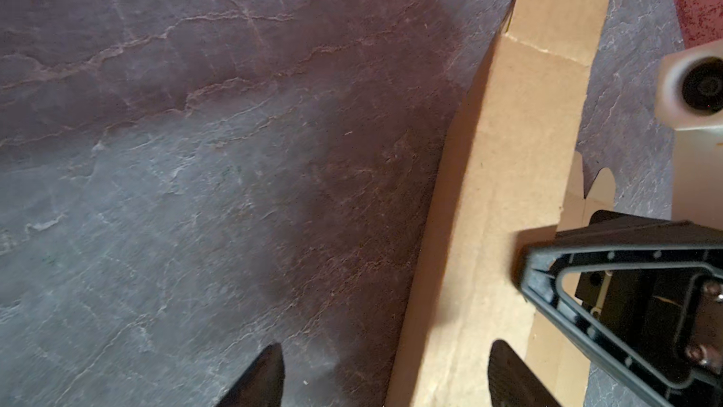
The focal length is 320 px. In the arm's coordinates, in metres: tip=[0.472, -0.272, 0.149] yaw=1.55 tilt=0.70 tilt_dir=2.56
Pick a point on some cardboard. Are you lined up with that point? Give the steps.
Cardboard: pixel (512, 135)
Where the gripper would land if lowered vertically: (300, 280)
Error right in the picture ≈ 0.049 m
Error up in the picture ≈ 0.066 m
Picture right, in the arm's axes = (cos(yaw), sin(yaw)) = (cos(1.55), sin(1.55)) = (0.021, 1.000)
Picture up, in the arm's axes = (-sin(yaw), cos(yaw)) = (-1.000, 0.021)
Move = error right × picture right + error up × picture up = 0.049 × (0.021, 1.000) + 0.066 × (-1.000, 0.021) = (-0.065, 0.050) m
New position = tip + move = (0.472, -0.272) + (-0.065, 0.050) = (0.407, -0.222) m
Length of the move = √((-0.065)² + 0.050²) = 0.082 m
Lined up (within 0.02 m)? 0.082 ≥ 0.02, so no
